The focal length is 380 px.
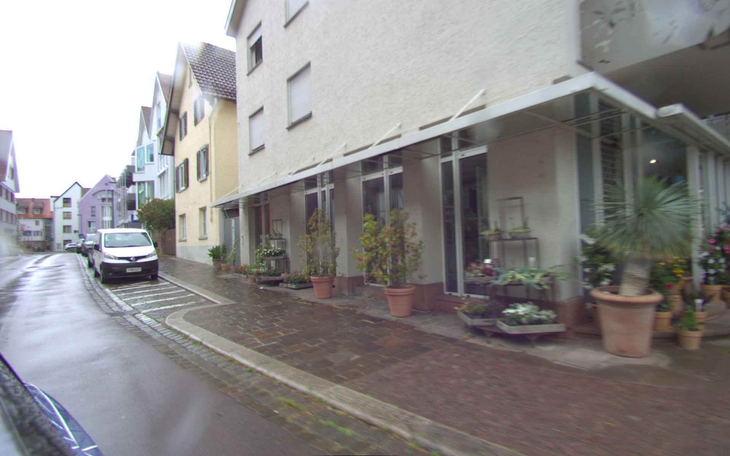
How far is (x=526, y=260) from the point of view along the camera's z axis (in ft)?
16.6

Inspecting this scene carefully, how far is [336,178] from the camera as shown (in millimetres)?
8672

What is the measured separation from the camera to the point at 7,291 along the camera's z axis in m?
11.7

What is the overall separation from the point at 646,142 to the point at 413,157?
4.02m

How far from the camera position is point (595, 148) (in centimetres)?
541

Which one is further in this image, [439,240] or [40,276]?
[40,276]

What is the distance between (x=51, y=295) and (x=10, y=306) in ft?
4.93

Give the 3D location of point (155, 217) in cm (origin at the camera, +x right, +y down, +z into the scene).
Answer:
(-1466, -61, 2729)

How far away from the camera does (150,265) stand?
1294 cm

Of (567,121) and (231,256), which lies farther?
(231,256)

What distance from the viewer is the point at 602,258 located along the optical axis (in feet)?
15.2

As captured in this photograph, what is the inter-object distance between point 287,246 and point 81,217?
8157cm

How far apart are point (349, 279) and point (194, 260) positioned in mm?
14008

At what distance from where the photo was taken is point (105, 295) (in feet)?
35.0

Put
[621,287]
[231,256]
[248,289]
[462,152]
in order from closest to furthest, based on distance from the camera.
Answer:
[621,287] → [462,152] → [248,289] → [231,256]

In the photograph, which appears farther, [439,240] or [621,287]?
[439,240]

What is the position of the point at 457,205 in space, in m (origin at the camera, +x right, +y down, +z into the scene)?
(1.67, -0.36, 6.41)

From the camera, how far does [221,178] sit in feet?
55.8

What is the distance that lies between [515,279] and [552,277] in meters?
0.39

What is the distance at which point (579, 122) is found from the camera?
4.86m

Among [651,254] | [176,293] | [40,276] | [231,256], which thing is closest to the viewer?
[651,254]

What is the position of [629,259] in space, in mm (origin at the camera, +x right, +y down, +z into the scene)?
(3143, 370, 4410)

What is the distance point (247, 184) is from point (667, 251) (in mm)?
12264
